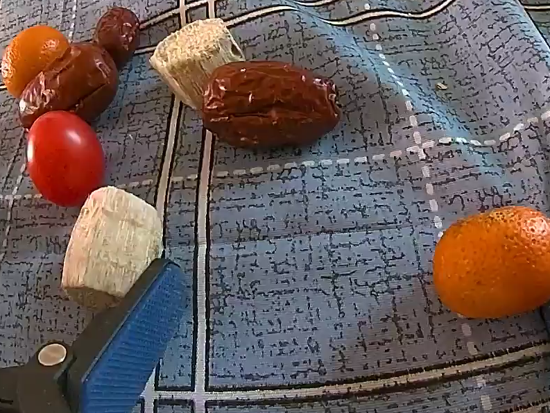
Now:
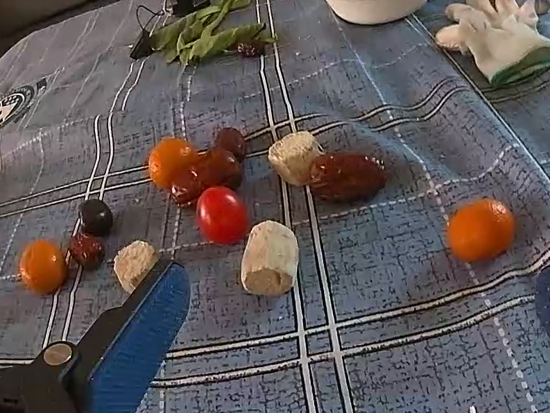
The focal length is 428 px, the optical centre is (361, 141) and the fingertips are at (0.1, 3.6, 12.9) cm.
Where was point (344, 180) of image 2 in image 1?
[258, 114]
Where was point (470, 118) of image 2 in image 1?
[499, 31]
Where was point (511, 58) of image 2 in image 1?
out of view
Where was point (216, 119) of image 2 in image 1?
out of view
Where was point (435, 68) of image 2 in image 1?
out of view
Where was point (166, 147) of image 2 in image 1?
[29, 38]
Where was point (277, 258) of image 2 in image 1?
[109, 267]
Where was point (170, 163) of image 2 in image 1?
[25, 64]
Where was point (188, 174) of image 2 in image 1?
[36, 85]
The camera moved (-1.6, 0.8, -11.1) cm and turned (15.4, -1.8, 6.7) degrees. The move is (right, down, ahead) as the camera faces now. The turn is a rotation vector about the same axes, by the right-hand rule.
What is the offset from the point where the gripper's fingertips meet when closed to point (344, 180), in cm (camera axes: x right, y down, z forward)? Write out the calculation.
Same point in image 1: (258, 114)
Lens distortion: small
Without the rotation = (258, 114) rotated by (-15.4, 1.8, -6.7) degrees = (274, 242)
Shift in x = 274 - 344 = -70 px
Pixels from centre = 274 - 361 = -87 px
Depth = (focal length × move right - pixels from centre × move ahead) / shift = (428 × (-1.6) - (-87) × (-11.1)) / (-70) = (-684.8 - 965.7) / (-70) = -1650.5 / (-70) = 23.6 cm
Right of the camera = (x - centre x) × depth / focal length = (344 - 361) × 23.6 / 428 = -0.9 cm
Down from the camera = (y - centre y) × depth / focal length = (180 - 141) × 23.6 / 428 = 2.2 cm
From the fingertips = (right, down, depth) - fingertips = (-0.9, 2.2, 23.6) - (0.1, 3.6, 12.9) = (-1.0, -1.4, 10.7) cm
If I closed now, would that point be between the fingertips? no
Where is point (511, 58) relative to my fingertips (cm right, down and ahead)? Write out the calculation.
Same point in image 1: out of view, so can't triangulate
Depth by eye ≈ 31.2 cm
Right of the camera ≈ 11.6 cm
Down from the camera ≈ -6.4 cm
From the fingertips = (right, down, depth) - fingertips = (11.6, -6.4, 31.2) - (0.1, 3.6, 12.9) = (11.5, -10.0, 18.3) cm
If I closed now, would that point be between the fingertips? no
